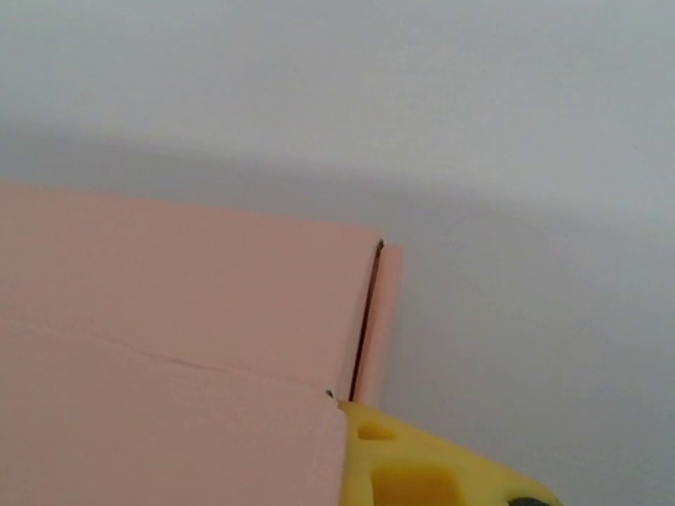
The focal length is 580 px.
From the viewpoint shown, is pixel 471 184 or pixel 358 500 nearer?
pixel 358 500

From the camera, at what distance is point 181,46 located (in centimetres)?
22.5

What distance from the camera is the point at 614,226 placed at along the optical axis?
0.622 feet

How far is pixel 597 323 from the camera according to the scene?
18.0 centimetres

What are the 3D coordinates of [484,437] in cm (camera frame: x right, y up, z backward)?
(4.3, -5.3, -17.1)

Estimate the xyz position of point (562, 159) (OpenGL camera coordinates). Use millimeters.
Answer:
(78, 33, -199)

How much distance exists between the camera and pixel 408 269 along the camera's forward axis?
18.9 cm

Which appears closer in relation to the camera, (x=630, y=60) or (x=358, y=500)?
(x=358, y=500)

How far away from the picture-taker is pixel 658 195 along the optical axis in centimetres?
19.2

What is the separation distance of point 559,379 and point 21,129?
212 mm

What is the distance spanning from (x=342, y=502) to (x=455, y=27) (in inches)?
7.81

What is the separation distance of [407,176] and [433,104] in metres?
0.031

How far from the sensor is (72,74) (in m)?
0.223

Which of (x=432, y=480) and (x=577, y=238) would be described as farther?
(x=577, y=238)

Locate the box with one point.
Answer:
(94, 355)

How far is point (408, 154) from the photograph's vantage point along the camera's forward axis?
20.3 cm

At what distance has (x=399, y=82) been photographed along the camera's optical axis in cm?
21.3

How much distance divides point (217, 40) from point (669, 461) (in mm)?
210
